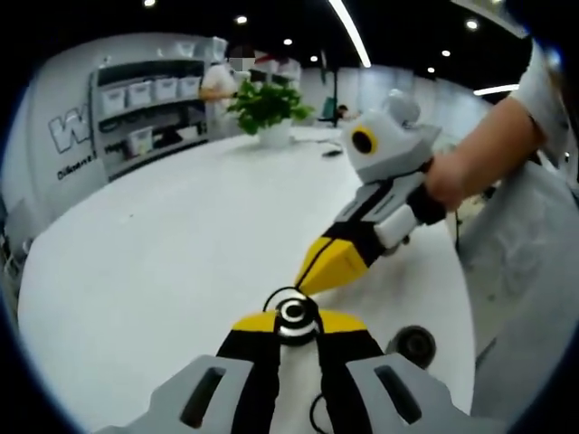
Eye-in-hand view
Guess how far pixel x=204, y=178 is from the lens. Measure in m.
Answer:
0.47 m.
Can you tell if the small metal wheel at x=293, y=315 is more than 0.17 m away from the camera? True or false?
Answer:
False.
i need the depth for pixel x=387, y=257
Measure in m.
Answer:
0.22 m.
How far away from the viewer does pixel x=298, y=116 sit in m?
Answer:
0.73 m.
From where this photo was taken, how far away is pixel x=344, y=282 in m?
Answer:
0.13 m.
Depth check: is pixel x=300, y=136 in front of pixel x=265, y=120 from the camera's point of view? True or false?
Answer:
False.
